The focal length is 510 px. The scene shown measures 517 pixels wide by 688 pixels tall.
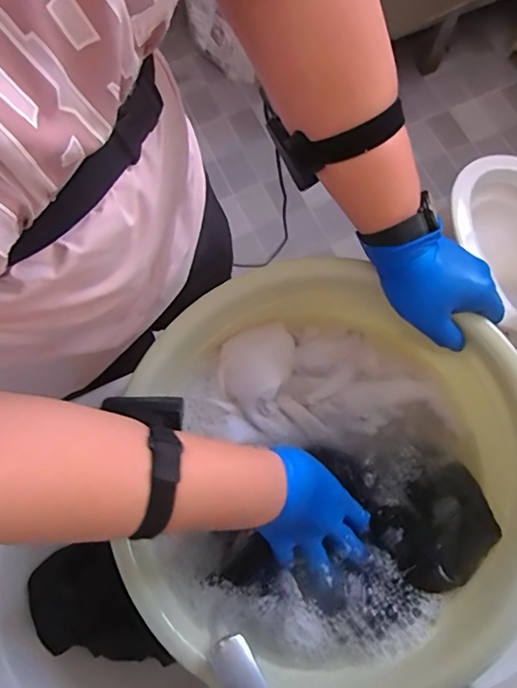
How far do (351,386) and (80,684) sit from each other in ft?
1.602

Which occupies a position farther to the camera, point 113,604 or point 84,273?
point 113,604

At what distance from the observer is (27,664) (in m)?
0.613

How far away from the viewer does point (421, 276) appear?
1.498 ft

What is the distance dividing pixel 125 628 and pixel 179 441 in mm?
397

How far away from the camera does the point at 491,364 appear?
0.487 meters

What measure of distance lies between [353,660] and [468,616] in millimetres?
119

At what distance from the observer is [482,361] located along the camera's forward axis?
502 mm

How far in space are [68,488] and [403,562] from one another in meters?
0.351

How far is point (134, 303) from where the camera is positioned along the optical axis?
0.571m

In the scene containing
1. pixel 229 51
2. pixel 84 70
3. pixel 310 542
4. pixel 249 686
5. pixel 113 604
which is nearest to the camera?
pixel 84 70

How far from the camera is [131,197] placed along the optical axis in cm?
38.3

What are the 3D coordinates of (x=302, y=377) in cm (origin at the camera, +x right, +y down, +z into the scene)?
(5.0, 3.9, 58.1)

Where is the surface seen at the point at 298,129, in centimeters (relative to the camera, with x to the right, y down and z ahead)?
(3.3, -17.5, 41.7)

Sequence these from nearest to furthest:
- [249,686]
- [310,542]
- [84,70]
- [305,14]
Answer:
[84,70] < [305,14] < [249,686] < [310,542]

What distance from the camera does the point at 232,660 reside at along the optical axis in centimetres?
46.9

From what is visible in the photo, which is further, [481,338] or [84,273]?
[481,338]

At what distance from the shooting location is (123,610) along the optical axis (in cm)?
66.5

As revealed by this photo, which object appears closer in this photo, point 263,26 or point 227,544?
point 263,26

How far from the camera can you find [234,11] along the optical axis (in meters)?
0.380

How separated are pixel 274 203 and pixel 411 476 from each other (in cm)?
135.9

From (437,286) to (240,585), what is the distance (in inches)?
13.70

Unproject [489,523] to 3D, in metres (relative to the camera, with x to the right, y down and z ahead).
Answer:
(0.240, 0.187, 0.527)
